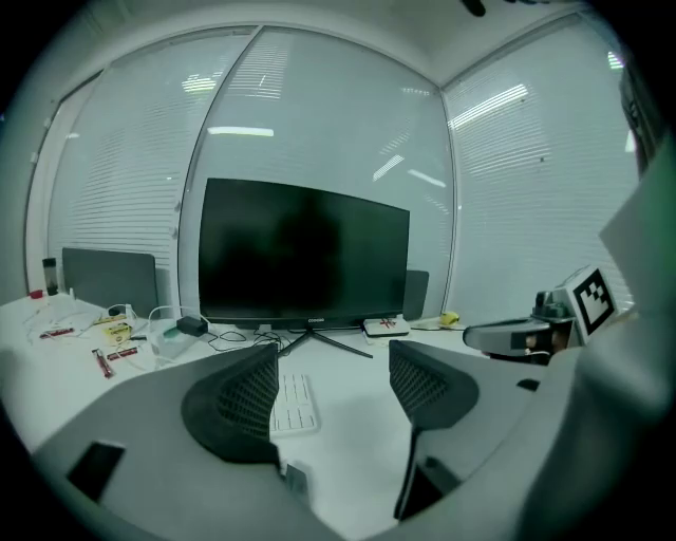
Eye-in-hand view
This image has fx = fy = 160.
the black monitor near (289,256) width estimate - 369 millimetres
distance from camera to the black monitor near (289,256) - 387 millimetres
